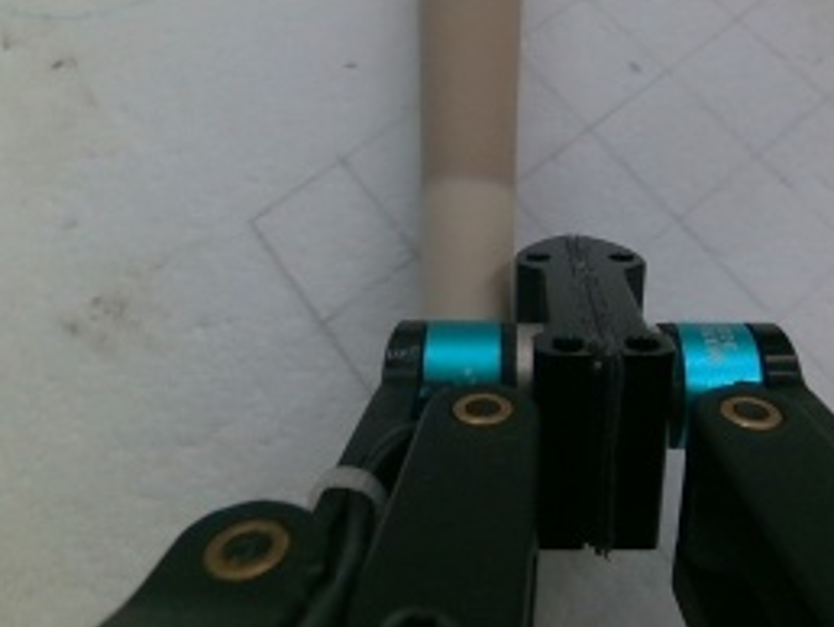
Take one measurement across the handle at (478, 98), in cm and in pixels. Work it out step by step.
Actual size: about 1.7 cm
Edges: (421, 98), (515, 98)
Size in the image = 515 - 421 = 94 px
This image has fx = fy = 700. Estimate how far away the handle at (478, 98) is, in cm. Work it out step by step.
Distance from the camera = focal length * actual size / size in the image = 700 * 1.7 / 94 = 12.7 cm
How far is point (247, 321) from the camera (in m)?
0.117
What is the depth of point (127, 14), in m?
0.141
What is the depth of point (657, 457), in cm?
7.7
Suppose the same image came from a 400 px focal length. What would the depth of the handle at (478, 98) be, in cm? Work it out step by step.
Distance from the camera = focal length * actual size / size in the image = 400 * 1.7 / 94 = 7.2 cm
